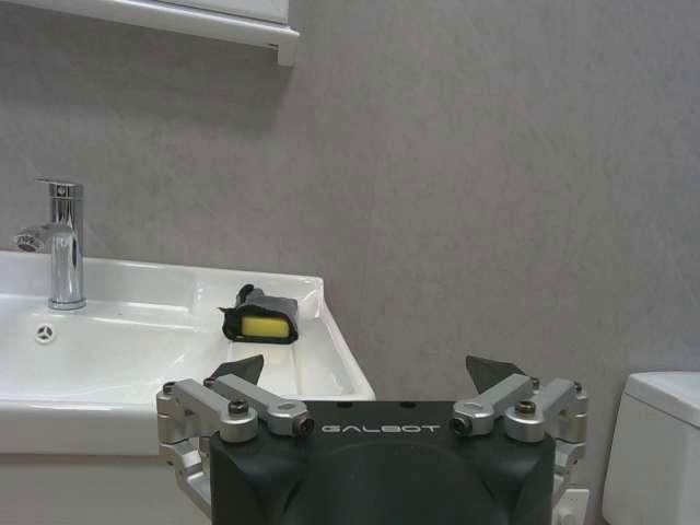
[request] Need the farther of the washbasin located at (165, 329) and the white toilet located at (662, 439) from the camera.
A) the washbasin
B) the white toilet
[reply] B)
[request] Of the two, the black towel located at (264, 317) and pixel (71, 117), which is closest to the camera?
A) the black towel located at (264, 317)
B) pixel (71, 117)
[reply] A)
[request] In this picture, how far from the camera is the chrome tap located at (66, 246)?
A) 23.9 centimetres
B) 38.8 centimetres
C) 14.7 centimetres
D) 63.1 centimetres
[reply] D)
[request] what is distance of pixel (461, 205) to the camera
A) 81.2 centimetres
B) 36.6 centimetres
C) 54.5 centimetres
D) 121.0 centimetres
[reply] A)
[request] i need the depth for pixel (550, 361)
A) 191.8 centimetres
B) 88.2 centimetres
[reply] B)
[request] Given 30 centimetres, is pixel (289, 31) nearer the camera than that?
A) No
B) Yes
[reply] A)
